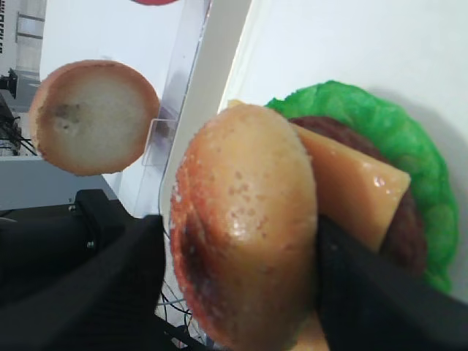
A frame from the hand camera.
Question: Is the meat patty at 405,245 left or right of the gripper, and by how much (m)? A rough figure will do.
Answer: Right: 0.06 m.

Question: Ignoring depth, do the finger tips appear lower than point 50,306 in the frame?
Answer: No.

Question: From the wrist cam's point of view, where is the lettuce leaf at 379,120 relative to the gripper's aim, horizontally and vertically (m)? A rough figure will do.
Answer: Right: 0.06 m, up: 0.03 m.

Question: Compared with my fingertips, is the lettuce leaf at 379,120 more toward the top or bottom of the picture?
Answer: Top.

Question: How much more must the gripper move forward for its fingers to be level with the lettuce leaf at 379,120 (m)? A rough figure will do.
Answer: Approx. 0.04 m.

